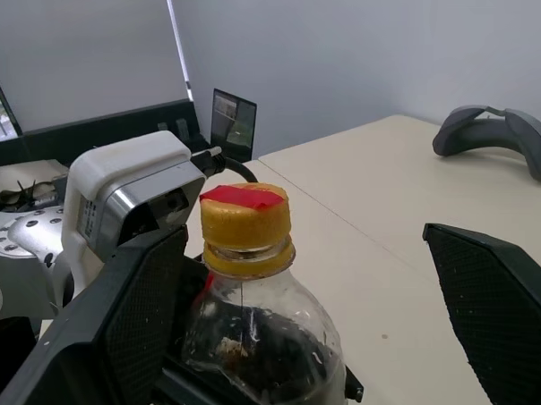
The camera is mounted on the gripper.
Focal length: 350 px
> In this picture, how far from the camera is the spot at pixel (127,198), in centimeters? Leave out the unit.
11.2
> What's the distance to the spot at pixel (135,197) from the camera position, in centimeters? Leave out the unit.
11.4
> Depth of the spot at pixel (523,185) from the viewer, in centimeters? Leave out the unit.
50.4
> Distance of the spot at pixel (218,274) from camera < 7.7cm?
No.
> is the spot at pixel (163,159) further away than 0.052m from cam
Yes.
